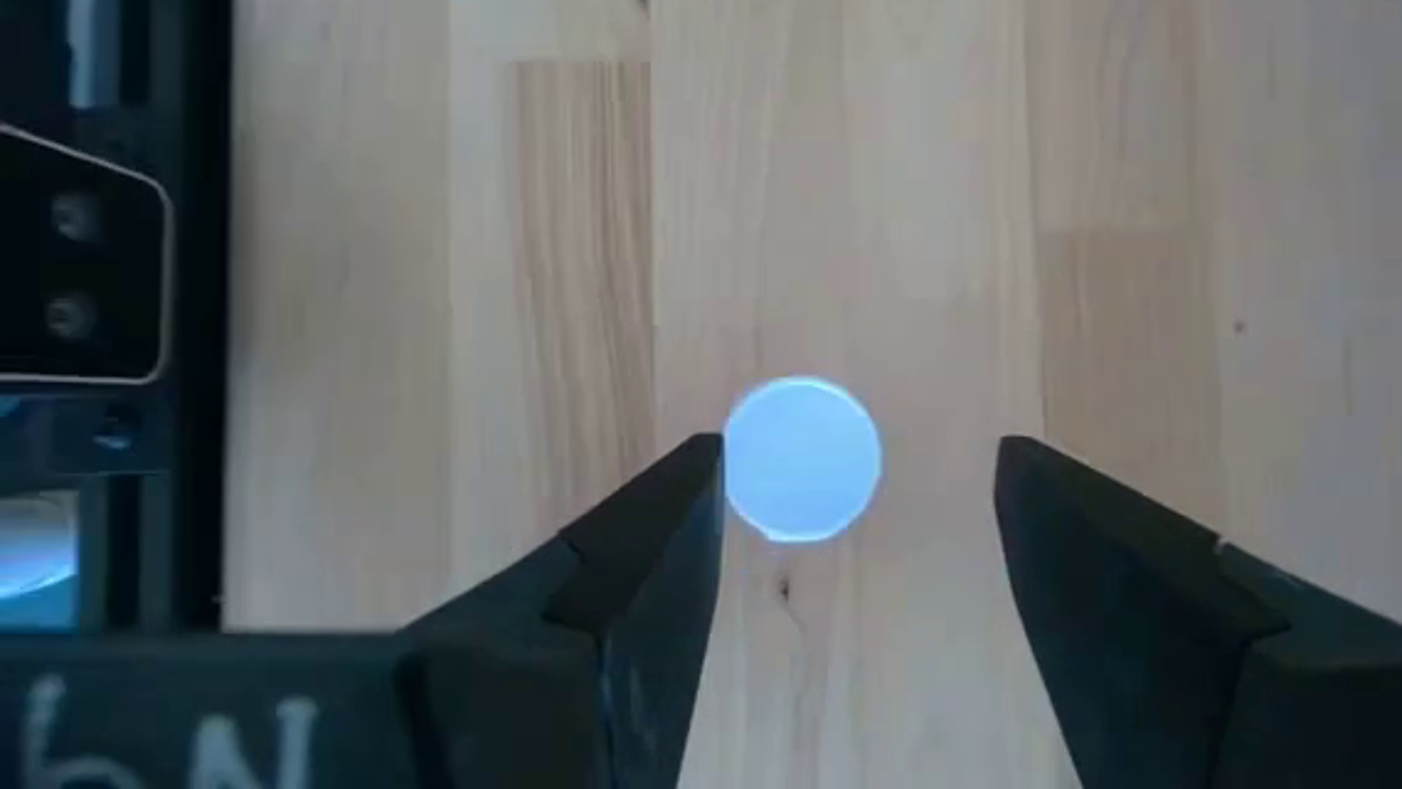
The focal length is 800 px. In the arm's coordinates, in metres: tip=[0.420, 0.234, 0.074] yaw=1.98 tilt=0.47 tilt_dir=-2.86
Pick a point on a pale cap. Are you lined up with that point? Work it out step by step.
Pale cap: at (802, 459)
Spot straight below the gripper: (842, 473)
Gap right in the image ≈ -0.006 m
Gap up in the image ≈ 0.003 m
Image right, in the arm's axes = (cos(yaw), sin(yaw)) = (cos(1.98), sin(1.98)) = (-0.398, 0.917)
Image up, in the arm's axes = (-sin(yaw), cos(yaw)) = (-0.917, -0.398)
Move = gap right * image right + gap up * image up = -0.006 * (-0.398, 0.917) + 0.003 * (-0.917, -0.398) = (0.000, -0.007) m
Target = tip + move = (0.420, 0.234) + (0.000, -0.007) = (0.420, 0.227) m
Distance to move = sqrt(0.000^2 + (-0.007)^2) = 0.007 m
Lined up (within 0.02 m)? 0.007 < 0.02, so yes
